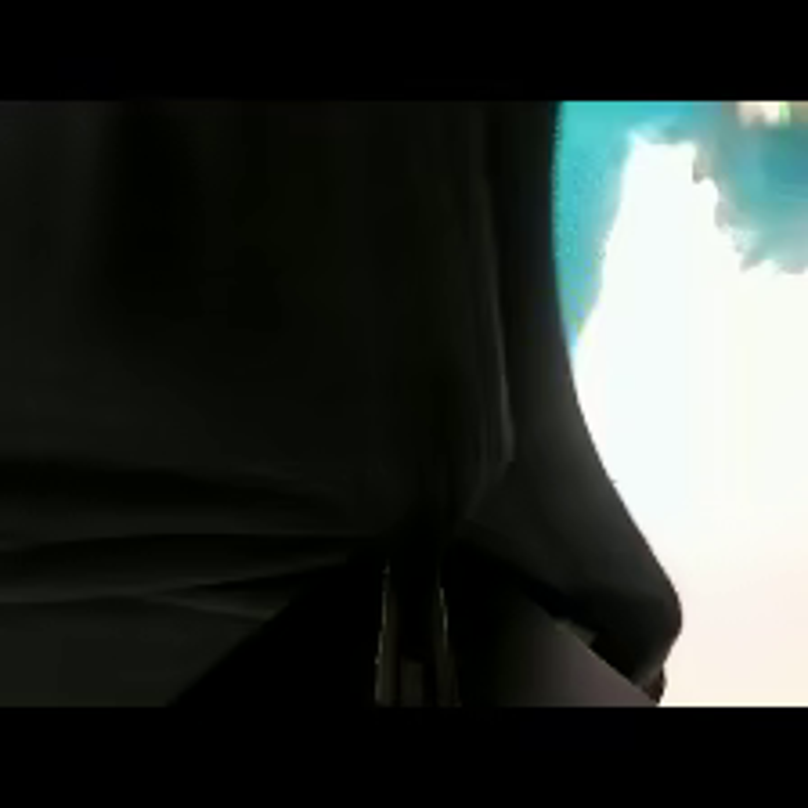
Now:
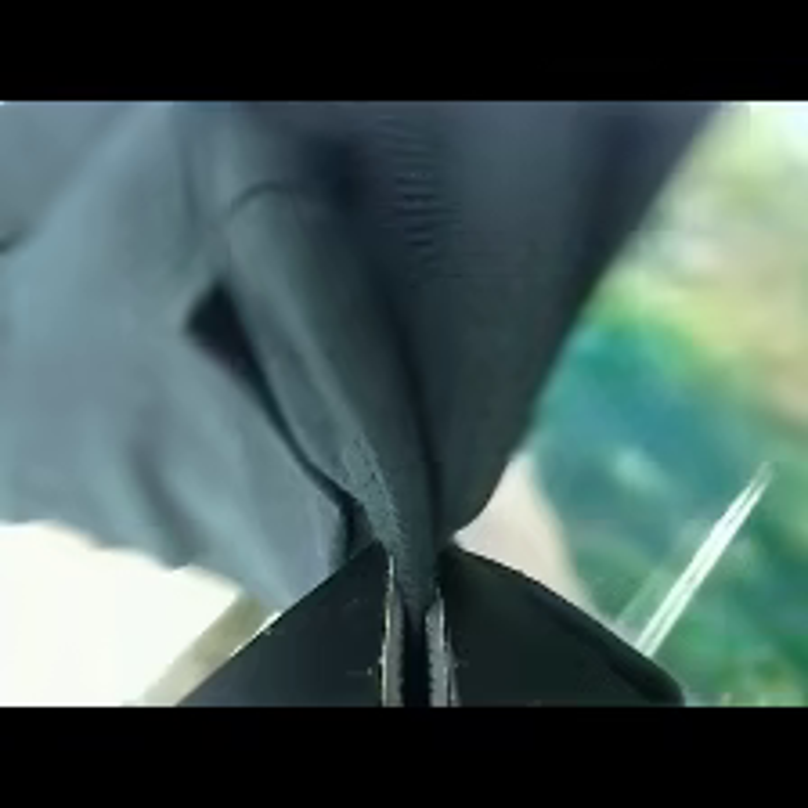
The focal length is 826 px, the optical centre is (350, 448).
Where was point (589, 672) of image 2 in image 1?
on the gripper
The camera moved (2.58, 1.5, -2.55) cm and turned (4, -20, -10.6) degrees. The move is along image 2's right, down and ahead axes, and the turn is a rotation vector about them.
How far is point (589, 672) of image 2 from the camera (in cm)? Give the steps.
Same point in image 1: it moves with the camera, so can't triangulate
Depth by eye ≈ 11.1 cm
